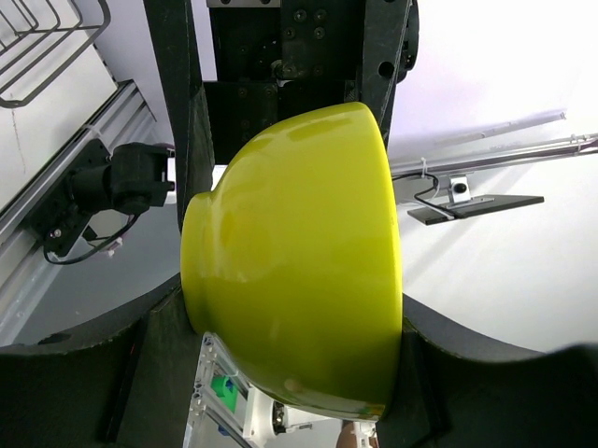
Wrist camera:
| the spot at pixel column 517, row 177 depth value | 0.851 metres |
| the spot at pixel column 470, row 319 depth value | 1.274 metres |
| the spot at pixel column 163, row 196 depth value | 0.487 metres |
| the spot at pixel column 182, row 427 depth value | 0.114 metres |
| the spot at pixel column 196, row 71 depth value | 0.176 metres |
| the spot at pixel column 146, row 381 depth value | 0.087 metres |
